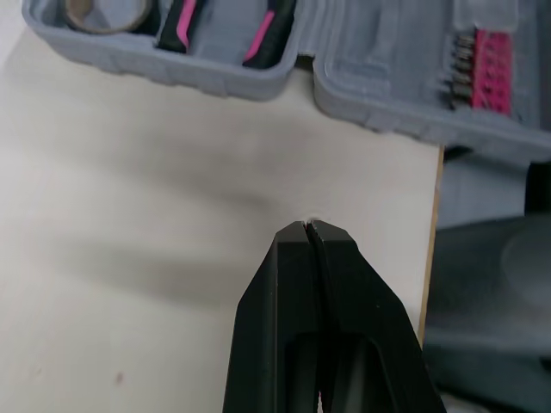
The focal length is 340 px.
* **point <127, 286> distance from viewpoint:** 12.7 centimeters
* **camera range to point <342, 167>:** 15.0 centimeters
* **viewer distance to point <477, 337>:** 22.8 centimeters
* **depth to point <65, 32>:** 14.6 centimeters
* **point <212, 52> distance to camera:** 15.8 centimeters
